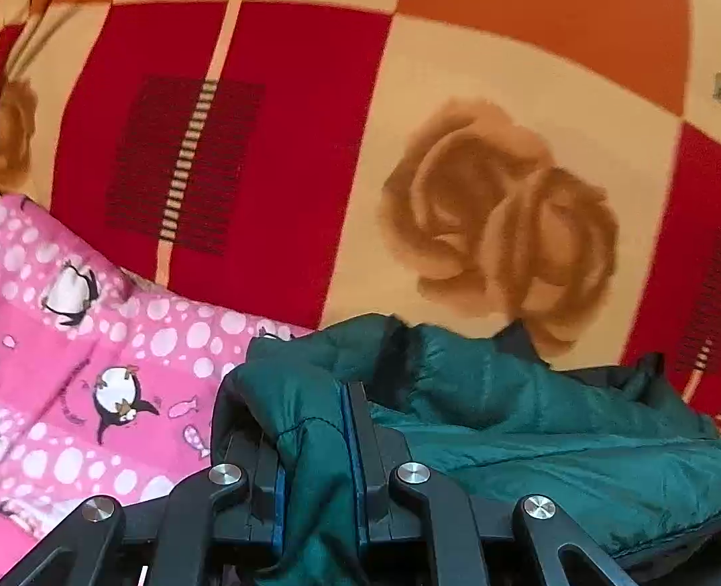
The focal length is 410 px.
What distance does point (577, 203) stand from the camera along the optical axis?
281 millimetres

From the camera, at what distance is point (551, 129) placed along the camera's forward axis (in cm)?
26.7

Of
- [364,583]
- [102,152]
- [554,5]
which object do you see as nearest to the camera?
[364,583]

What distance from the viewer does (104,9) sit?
26.1 cm

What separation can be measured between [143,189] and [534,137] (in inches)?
12.00

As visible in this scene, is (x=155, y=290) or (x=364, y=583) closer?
(x=364, y=583)

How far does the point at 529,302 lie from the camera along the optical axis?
30.2 cm

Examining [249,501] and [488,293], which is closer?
[249,501]

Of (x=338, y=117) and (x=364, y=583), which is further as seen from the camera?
(x=338, y=117)

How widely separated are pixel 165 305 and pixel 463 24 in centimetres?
30.7

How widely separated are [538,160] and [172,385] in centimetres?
30.0

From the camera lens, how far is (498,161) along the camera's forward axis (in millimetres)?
277

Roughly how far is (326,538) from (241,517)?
22 millimetres

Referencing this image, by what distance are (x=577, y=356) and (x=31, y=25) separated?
1.952 feet

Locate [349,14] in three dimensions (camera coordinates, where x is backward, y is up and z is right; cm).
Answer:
(-26.2, 21.0, -0.2)

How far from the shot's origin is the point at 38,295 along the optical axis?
0.810ft

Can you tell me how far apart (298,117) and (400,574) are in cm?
29.0

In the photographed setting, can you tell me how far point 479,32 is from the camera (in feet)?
0.828

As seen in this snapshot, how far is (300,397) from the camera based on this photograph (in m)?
0.106

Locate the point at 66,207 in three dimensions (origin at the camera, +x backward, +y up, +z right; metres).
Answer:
(-0.291, 0.078, -0.256)

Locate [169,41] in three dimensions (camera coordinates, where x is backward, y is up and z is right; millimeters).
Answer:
(-275, 214, -154)

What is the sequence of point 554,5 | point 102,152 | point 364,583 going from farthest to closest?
point 102,152, point 554,5, point 364,583

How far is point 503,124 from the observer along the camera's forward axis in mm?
270
